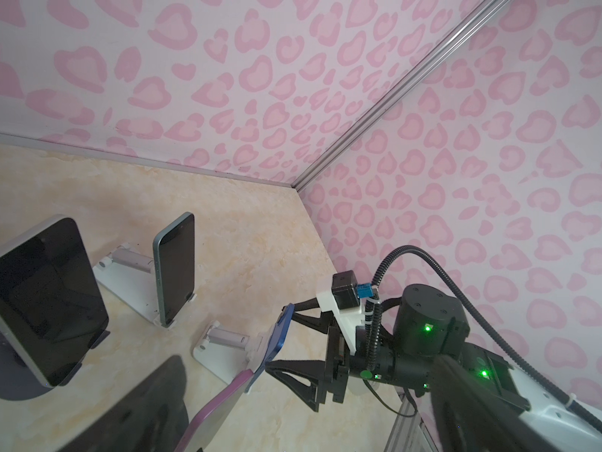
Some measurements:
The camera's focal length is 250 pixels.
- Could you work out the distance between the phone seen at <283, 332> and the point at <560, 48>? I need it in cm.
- approximately 79.8 centimeters
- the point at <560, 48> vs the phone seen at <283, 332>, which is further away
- the point at <560, 48>
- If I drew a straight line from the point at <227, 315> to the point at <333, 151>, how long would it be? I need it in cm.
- approximately 59.2 centimeters
